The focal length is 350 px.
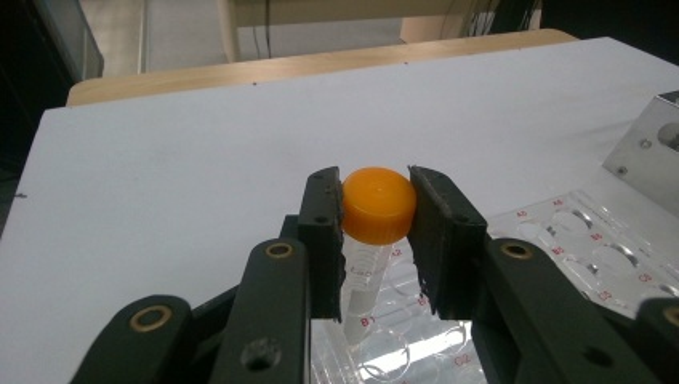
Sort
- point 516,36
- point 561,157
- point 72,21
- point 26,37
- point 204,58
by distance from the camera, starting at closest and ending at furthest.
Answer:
point 561,157 < point 516,36 < point 26,37 < point 72,21 < point 204,58

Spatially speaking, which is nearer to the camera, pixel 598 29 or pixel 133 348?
pixel 133 348

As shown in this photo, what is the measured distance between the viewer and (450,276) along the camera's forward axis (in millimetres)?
80

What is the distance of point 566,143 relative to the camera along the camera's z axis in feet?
1.139

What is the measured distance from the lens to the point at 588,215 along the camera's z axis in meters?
0.175

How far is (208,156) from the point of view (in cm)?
29.8

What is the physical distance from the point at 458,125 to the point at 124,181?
31.0 centimetres

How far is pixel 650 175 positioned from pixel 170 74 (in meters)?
0.512

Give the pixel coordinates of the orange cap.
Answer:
(378, 205)

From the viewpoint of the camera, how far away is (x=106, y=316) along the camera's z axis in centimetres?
19.4

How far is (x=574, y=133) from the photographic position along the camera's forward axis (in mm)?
361

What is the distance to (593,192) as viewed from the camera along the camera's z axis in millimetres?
296

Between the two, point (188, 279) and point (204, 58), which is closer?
point (188, 279)

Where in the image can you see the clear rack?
(559, 239)

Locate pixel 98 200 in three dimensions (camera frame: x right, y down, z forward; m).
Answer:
(-0.177, 0.006, 0.253)

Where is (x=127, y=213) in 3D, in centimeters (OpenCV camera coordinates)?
(-15.1, 1.5, 24.7)

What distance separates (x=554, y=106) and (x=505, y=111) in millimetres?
67

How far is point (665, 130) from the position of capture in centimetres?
27.3

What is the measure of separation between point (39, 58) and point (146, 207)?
3.977 feet
